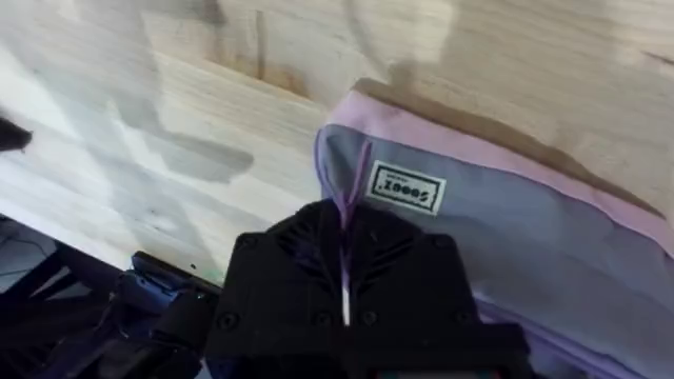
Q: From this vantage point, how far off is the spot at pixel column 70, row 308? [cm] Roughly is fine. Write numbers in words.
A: Twenty-one centimetres.
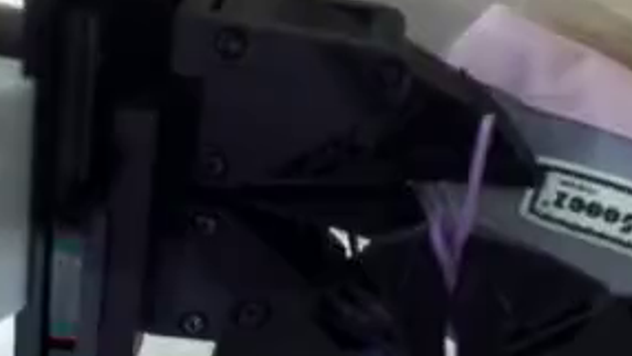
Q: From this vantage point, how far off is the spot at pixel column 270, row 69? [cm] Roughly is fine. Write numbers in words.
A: Eighteen centimetres.
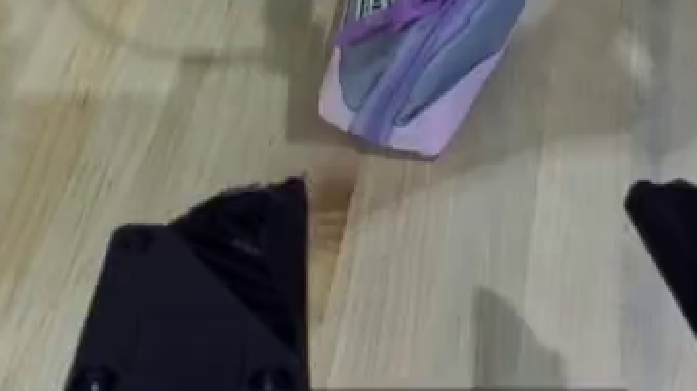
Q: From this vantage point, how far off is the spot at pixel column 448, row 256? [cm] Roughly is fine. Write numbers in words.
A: Thirty-five centimetres.
